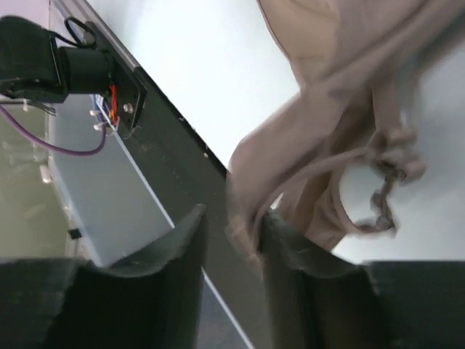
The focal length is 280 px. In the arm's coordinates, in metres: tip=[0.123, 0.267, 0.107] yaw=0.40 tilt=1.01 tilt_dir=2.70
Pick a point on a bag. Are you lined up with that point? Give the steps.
Bag: at (346, 47)
Going straight down, the gripper lands at: (321, 176)
Offset right in the picture ≈ 0.036 m
Offset up in the picture ≈ 0.079 m
Picture right, in the arm's axes = (cos(yaw), sin(yaw)) = (cos(0.40), sin(0.40)) = (0.921, 0.389)
Picture up, in the arm's axes = (-sin(yaw), cos(yaw)) = (-0.389, 0.921)
Move = offset right × picture right + offset up × picture up = 0.036 × (0.921, 0.389) + 0.079 × (-0.389, 0.921) = (0.002, 0.087) m
Target = tip + move = (0.123, 0.267) + (0.002, 0.087) = (0.125, 0.354) m
Length of the move = √(0.002² + 0.087²) = 0.087 m
Lined up (within 0.02 m)? 0.087 ≥ 0.02, so no
